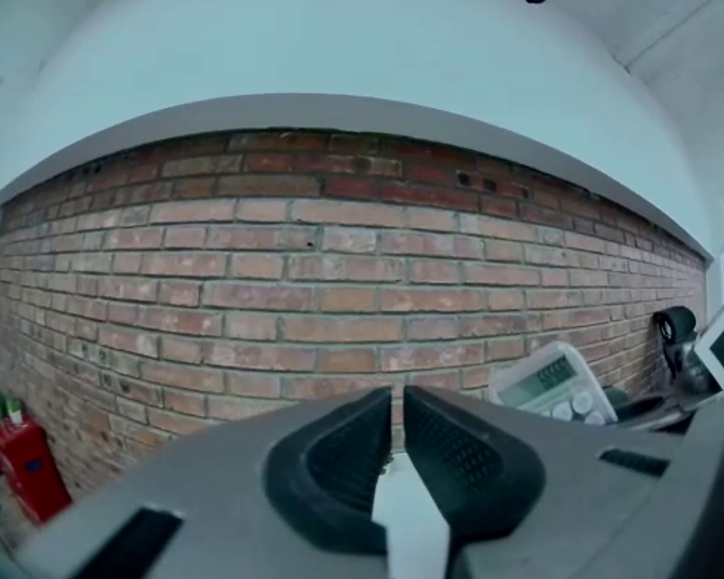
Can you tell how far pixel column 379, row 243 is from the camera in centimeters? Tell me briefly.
Somewhere near 43.6 cm.

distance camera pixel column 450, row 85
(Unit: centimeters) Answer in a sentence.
The camera is 31.7 cm from pixel column 450, row 85.

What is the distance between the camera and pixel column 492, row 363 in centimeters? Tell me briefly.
Approximately 43.4 cm.

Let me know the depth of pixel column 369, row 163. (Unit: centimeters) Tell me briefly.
44.2 cm.

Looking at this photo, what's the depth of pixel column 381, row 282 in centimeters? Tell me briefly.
Roughly 43.3 cm from the viewpoint.

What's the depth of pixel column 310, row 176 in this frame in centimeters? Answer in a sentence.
It's roughly 43.4 cm from the lens.

